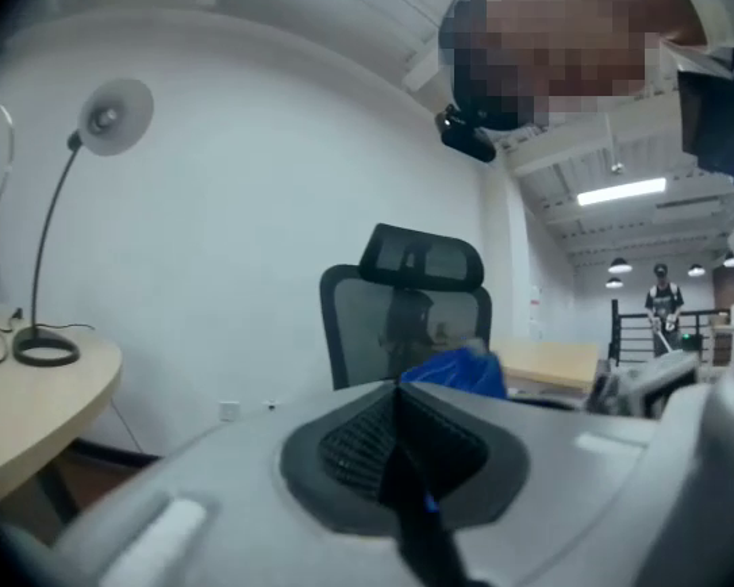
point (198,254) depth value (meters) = 0.64
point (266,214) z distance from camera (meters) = 0.78
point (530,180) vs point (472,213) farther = point (530,180)
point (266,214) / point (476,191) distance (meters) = 1.77
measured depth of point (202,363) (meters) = 0.64
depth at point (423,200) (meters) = 1.24
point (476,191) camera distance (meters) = 1.60
